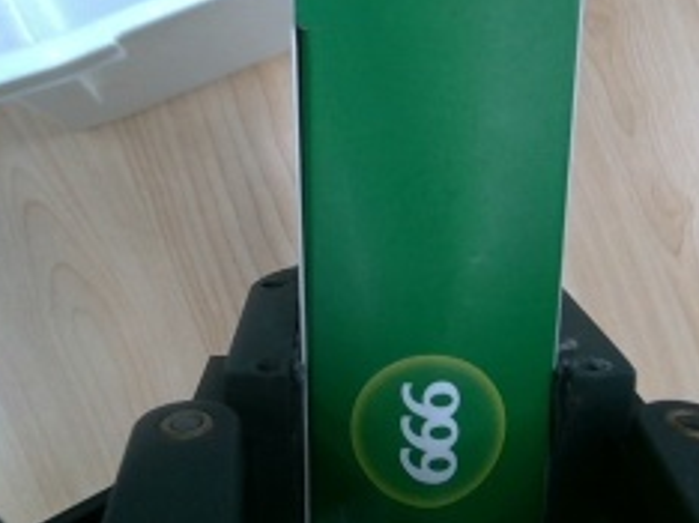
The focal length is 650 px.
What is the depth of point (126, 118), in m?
0.286
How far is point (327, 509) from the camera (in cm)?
8.2
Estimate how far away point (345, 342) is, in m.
0.077
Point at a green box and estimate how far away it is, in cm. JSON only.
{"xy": [434, 40], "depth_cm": 6.9}
